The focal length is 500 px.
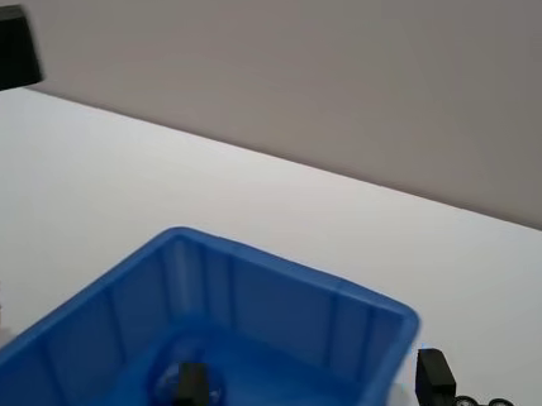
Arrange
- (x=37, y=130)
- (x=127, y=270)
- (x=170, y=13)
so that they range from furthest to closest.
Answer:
(x=37, y=130) > (x=170, y=13) > (x=127, y=270)

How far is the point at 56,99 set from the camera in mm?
746

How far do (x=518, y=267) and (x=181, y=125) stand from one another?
447 millimetres

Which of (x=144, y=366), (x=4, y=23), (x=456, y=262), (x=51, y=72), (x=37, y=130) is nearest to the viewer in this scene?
(x=4, y=23)

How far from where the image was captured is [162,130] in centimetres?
66.2

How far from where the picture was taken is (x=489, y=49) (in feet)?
1.456

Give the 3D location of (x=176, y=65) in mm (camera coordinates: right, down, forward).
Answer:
(-116, -170, 637)

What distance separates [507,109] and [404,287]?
19.8cm

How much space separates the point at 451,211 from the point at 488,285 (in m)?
0.114

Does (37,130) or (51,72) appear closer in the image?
(37,130)

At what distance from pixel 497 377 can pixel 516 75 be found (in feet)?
0.881

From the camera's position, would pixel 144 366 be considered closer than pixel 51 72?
Yes

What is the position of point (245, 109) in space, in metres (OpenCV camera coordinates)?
(-0.031, -0.112, 0.615)

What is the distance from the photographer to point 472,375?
0.324 metres

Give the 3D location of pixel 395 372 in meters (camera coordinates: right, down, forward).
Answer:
(0.062, 0.084, 0.239)

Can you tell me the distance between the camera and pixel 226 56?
0.594 metres

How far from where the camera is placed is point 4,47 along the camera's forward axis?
0.450 ft

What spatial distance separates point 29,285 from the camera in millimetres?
403

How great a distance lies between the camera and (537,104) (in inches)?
17.33

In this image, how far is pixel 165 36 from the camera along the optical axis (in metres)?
0.625

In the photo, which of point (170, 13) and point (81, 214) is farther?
point (170, 13)

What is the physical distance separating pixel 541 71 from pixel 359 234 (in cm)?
21.3

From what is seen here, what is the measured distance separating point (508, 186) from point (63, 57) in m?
0.615
